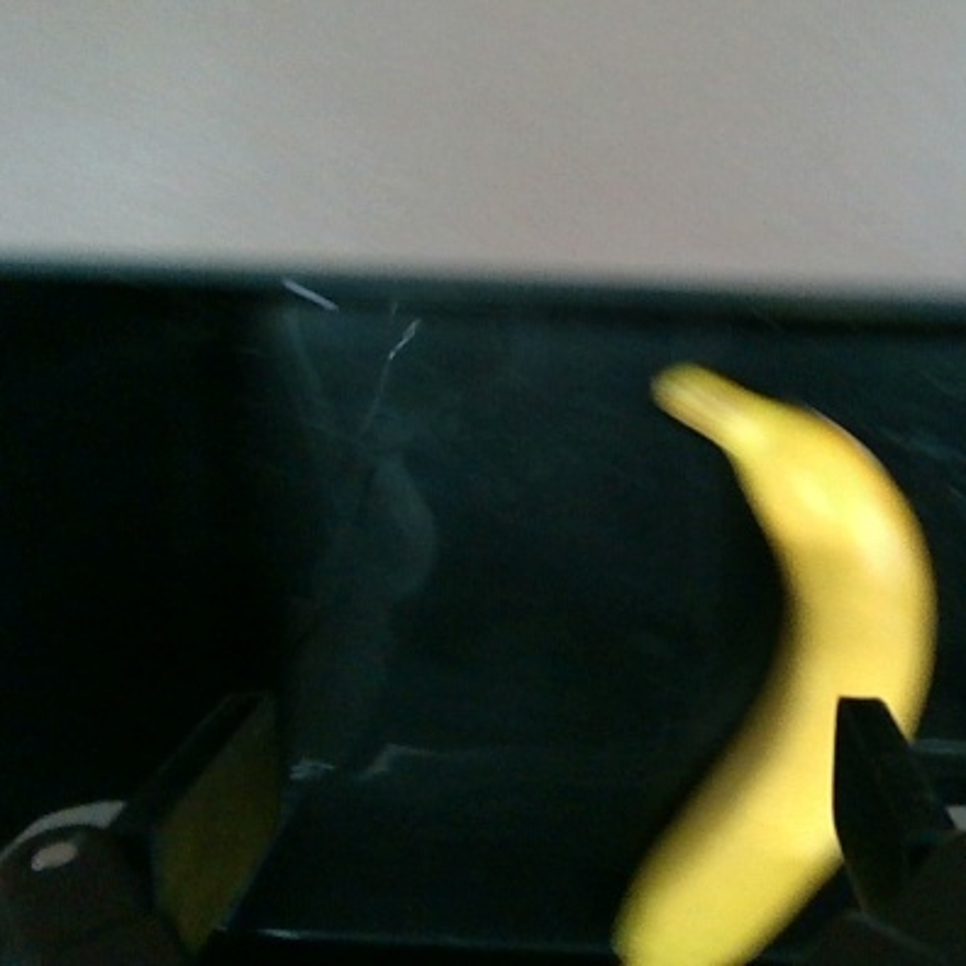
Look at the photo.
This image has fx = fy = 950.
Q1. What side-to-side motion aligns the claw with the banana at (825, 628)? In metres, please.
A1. 0.068 m to the right, roughly.

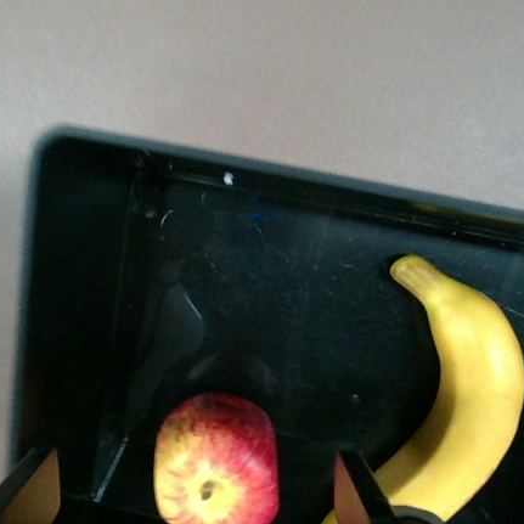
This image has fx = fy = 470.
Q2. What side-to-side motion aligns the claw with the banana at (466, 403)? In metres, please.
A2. 0.130 m to the right, roughly.

